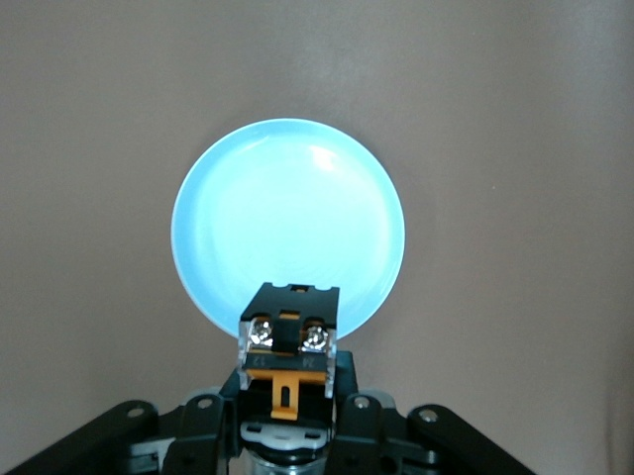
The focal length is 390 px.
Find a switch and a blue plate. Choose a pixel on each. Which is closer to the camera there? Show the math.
Switch: pixel (290, 347), depth ≈ 12.2 cm
Blue plate: pixel (288, 213), depth ≈ 31.9 cm
Comparison: 12.2 < 31.9
Answer: switch
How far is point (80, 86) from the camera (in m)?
0.307
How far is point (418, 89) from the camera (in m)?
0.309
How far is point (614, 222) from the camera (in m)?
0.325
